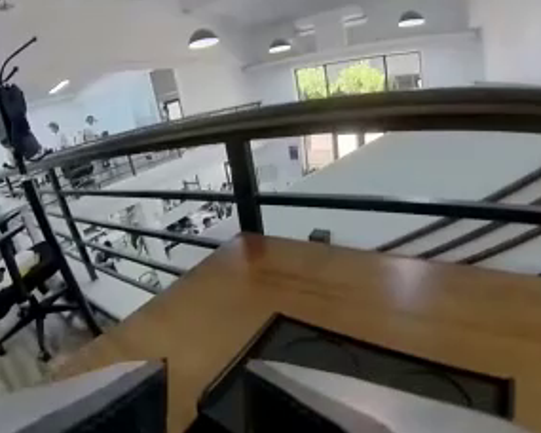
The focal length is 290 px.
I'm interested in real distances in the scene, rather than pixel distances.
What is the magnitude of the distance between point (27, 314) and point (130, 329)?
168.4 centimetres

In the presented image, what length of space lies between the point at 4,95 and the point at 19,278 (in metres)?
0.93

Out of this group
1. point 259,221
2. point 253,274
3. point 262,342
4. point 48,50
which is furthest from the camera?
point 48,50

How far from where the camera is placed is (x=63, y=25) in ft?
12.75

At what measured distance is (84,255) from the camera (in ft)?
5.93

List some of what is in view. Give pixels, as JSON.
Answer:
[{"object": "box", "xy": [410, 367]}]

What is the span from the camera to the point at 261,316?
40.3 cm

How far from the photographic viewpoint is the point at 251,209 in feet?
2.74

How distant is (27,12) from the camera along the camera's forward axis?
127.36 inches

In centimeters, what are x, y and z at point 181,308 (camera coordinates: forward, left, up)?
(43.2, 14.0, -14.9)

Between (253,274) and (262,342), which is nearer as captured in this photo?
(262,342)

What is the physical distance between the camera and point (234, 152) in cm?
76.9

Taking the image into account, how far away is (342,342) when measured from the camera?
10.65 inches

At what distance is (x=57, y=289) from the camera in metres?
1.57

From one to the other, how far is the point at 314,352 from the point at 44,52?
639.4cm

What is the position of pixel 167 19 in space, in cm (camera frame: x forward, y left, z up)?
(539.9, 207.6, 440.5)

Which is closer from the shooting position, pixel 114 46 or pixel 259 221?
pixel 259 221

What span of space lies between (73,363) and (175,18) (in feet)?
23.60
